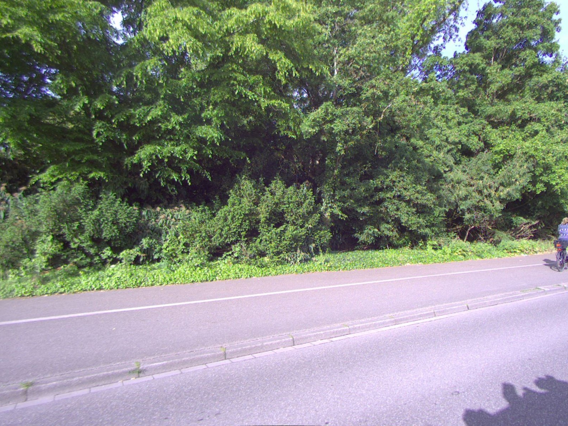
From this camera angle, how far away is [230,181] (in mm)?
11054

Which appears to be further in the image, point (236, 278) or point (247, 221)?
point (247, 221)

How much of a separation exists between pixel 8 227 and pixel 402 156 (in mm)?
12965

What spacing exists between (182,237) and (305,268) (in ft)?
11.6

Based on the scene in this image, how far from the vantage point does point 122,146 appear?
10658mm

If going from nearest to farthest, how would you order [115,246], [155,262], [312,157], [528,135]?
[115,246] → [155,262] → [312,157] → [528,135]

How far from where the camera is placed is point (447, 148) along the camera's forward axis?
662 inches

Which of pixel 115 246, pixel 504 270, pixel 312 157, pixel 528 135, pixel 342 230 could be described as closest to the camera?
pixel 115 246

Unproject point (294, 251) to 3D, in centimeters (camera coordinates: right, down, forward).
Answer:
(31, 115, 1082)

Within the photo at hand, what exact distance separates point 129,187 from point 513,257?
1460cm

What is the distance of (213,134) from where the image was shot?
9.05m

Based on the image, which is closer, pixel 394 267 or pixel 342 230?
pixel 394 267

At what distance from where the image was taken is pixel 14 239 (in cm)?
743

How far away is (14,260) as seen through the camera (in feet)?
24.6

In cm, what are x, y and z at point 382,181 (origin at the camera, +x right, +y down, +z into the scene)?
(376, -114, 1341)

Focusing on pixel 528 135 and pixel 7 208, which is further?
pixel 528 135

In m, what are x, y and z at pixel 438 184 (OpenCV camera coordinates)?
(6.60, -1.15, 14.87)

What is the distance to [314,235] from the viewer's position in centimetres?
1156

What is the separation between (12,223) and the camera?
808cm

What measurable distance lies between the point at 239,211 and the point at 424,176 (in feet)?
28.5

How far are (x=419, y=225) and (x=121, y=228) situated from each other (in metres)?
10.9

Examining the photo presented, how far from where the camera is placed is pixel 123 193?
9.64m

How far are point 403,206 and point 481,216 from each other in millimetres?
5608
